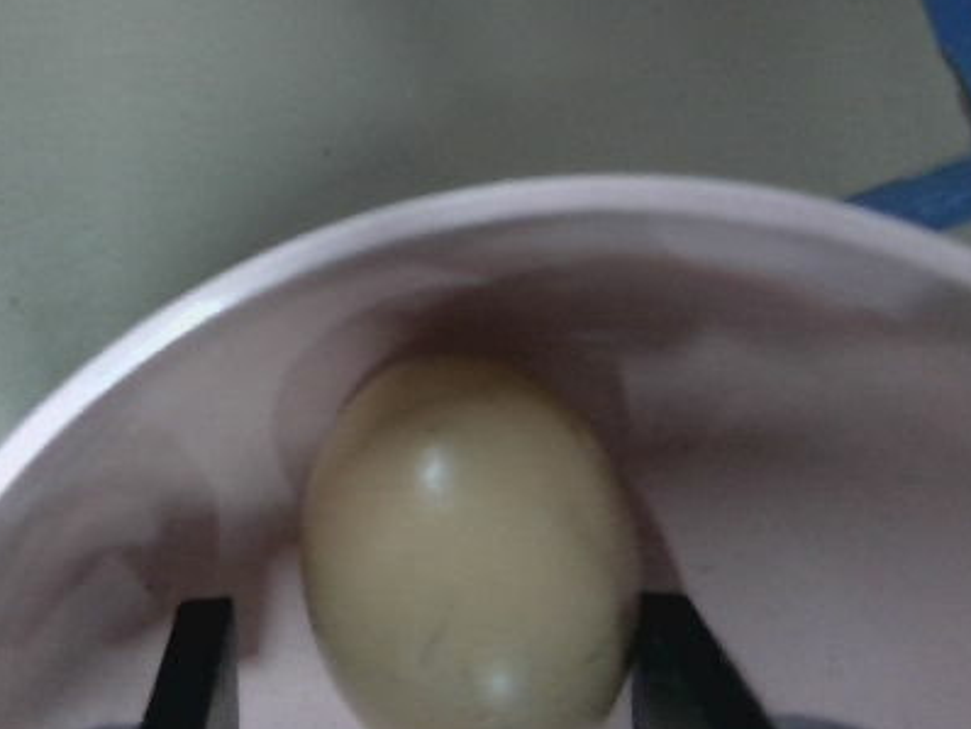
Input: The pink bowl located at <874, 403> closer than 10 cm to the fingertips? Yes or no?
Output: Yes
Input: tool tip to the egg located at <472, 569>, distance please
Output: 1.1 in
